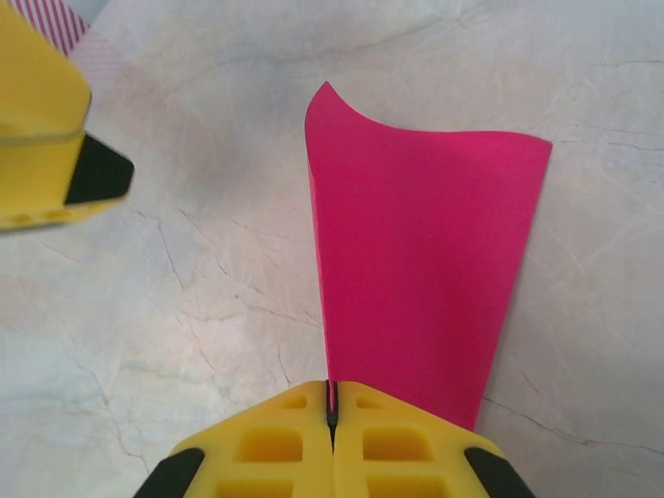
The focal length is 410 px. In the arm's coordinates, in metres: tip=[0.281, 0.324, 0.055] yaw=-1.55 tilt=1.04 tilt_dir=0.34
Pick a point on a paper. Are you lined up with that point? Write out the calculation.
Paper: at (422, 213)
Going straight down, the gripper lands at: (401, 421)
Gap right in the picture ≈ 0.017 m
Gap up in the picture ≈ 0.069 m
Picture right, in the arm's axes = (cos(yaw), sin(yaw)) = (cos(-1.55), sin(-1.55)) = (0.021, -1.000)
Picture up, in the arm's axes = (-sin(yaw), cos(yaw)) = (1.000, 0.021)
Move = gap right × picture right + gap up × picture up = 0.017 × (0.021, -1.000) + 0.069 × (1.000, 0.021) = (0.069, -0.016) m
New position = tip + move = (0.281, 0.324) + (0.069, -0.016) = (0.350, 0.308) m
Distance to move = √(0.069² + (-0.016)²) = 0.071 m
Lined up (within 0.02 m)? 0.071 ≥ 0.02, so no
